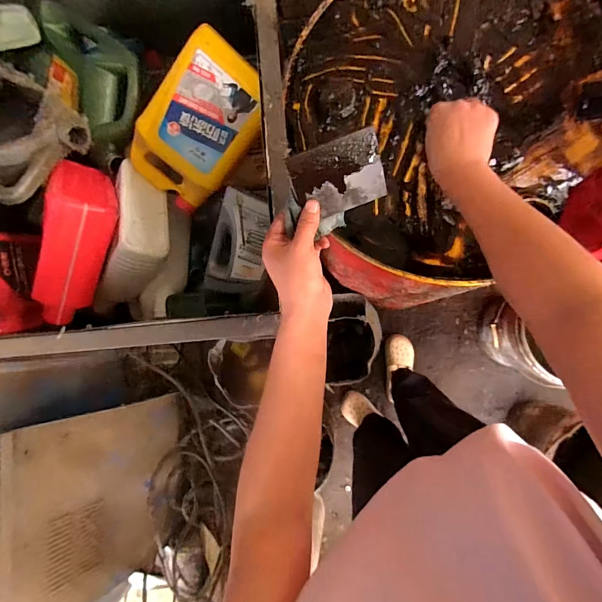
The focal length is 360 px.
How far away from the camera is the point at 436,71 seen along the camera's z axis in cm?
55.7

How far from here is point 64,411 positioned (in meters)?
1.14

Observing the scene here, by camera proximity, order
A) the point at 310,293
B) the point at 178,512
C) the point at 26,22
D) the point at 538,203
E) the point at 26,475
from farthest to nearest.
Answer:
the point at 178,512 → the point at 26,475 → the point at 26,22 → the point at 538,203 → the point at 310,293

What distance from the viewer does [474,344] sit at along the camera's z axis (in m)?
1.35

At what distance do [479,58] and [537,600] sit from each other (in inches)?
26.50

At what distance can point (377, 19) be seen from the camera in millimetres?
579

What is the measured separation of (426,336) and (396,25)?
1.04 m

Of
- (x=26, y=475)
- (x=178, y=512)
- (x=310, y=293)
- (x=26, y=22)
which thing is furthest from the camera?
(x=178, y=512)

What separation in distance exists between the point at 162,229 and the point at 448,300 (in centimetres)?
104.3

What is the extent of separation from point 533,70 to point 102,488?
56.49 inches

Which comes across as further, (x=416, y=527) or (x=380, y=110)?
(x=380, y=110)

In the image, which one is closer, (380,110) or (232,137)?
(380,110)

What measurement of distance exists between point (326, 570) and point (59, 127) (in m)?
0.74

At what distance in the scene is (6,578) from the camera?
0.85 m

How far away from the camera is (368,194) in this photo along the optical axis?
391 millimetres

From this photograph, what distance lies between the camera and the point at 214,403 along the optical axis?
139.6 centimetres

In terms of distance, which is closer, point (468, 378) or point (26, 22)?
point (26, 22)

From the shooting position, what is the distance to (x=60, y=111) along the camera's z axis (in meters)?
0.60

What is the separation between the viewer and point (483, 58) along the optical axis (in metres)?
0.56

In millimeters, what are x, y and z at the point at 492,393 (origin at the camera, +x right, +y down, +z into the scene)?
(727, 351, 1352)

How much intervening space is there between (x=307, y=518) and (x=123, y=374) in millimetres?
1232

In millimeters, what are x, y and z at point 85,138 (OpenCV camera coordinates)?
(-389, -293, 642)

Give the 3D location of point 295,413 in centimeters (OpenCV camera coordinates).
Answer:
(-0.5, 10.9, 34.3)
